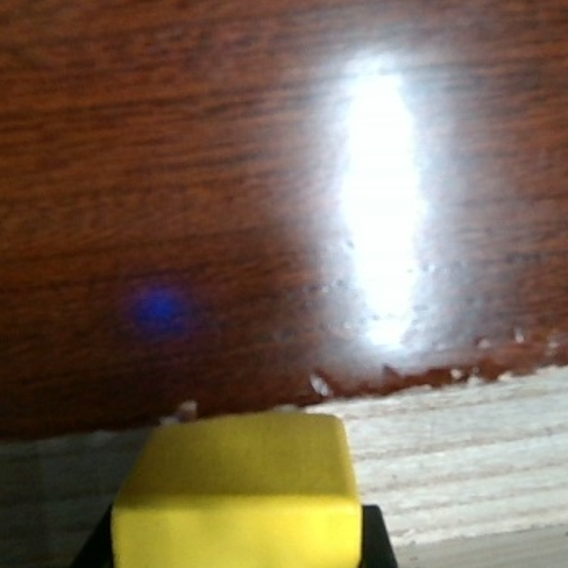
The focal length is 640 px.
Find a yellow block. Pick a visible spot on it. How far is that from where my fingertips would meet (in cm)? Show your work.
Where the fingertips would meet: at (249, 539), depth ≈ 16.4 cm
Yellow block: at (238, 509), depth ≈ 12.2 cm
Forward = object depth - fingertip depth = 12.2 - 16.4 = -4.2 cm
Right of the fingertips ≈ 0.1 cm
Down from the fingertips ≈ -2.1 cm
Straight-line distance = √(forward² + right² + down²) = √((-4.2)² + 0.1² + (-2.1)²) = 4.7 cm
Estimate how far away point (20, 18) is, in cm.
9.1
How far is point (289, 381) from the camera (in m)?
0.100
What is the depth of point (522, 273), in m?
0.104
